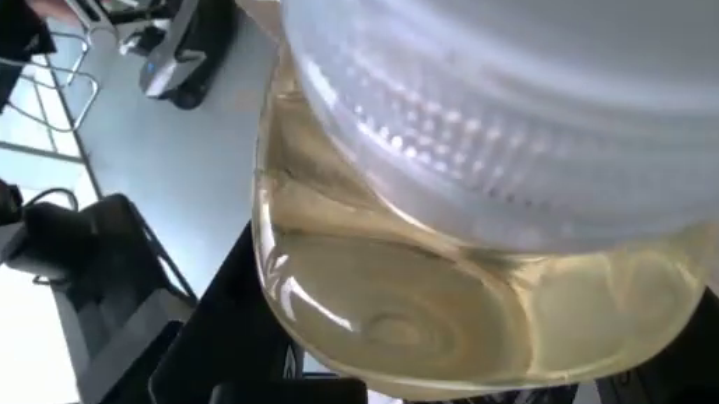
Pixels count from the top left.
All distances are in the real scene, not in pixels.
The distance of the spot at pixel (178,113) from the spot at pixel (79,165) is about 0.92 metres.
The camera is separated from the spot at pixel (116,34) by 1.89 metres.
Relative to the camera, the spot at pixel (79,165) sits at a depth of 2.69 metres.
